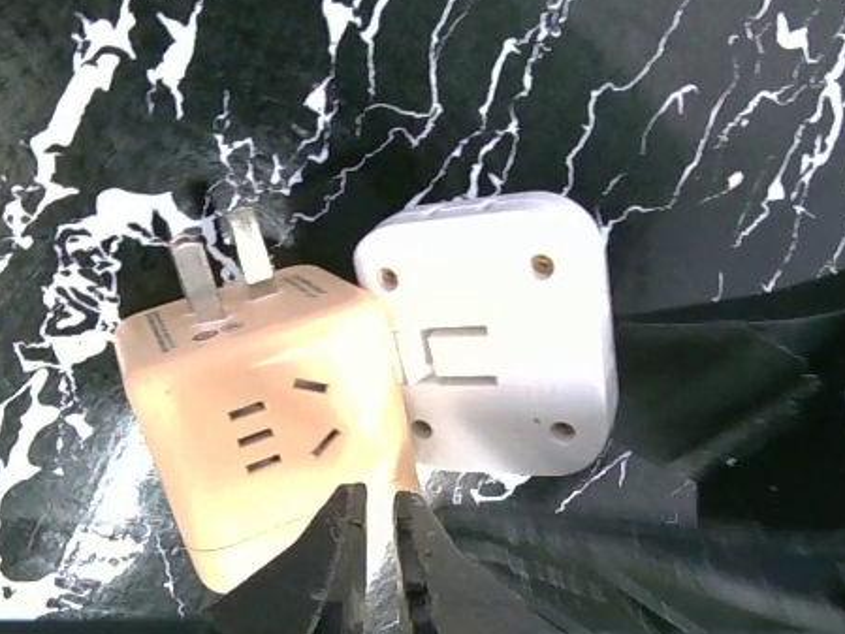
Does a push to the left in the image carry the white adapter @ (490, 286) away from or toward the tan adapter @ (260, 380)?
toward
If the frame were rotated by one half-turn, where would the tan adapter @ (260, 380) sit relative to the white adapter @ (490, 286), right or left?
right
